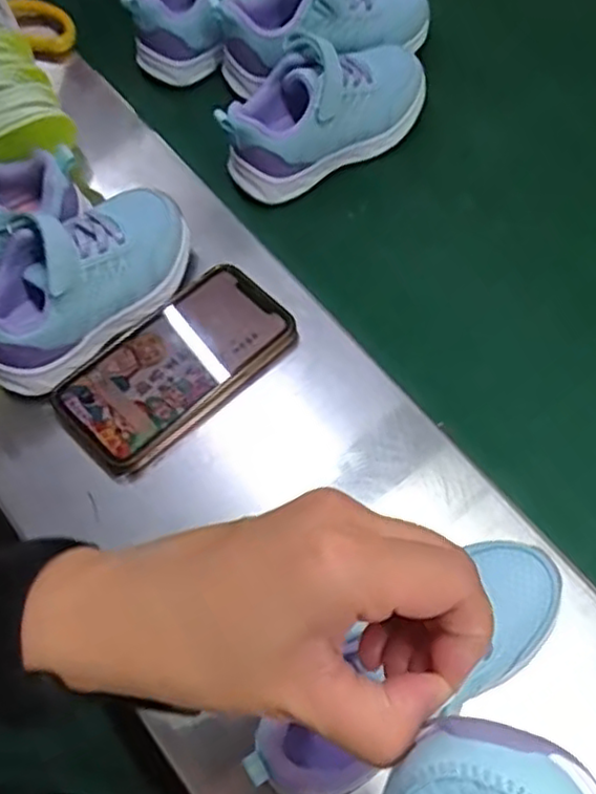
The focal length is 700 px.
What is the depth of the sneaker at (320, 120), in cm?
54.1
